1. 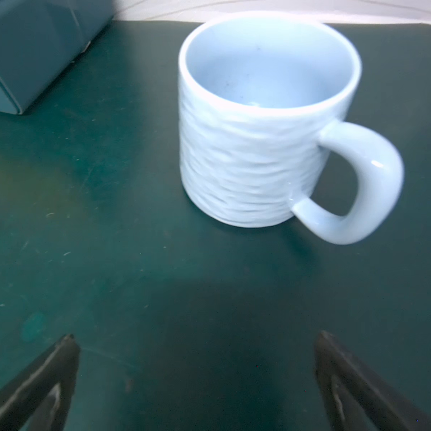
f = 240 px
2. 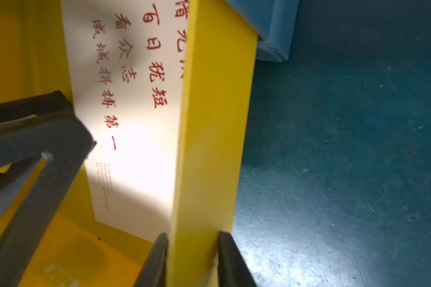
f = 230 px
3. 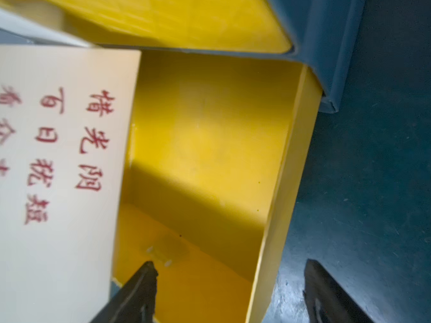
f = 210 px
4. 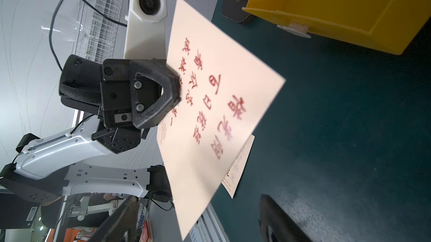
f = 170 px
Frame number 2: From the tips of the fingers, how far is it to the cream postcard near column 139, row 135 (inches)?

2.6

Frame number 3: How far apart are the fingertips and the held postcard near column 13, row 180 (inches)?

3.9

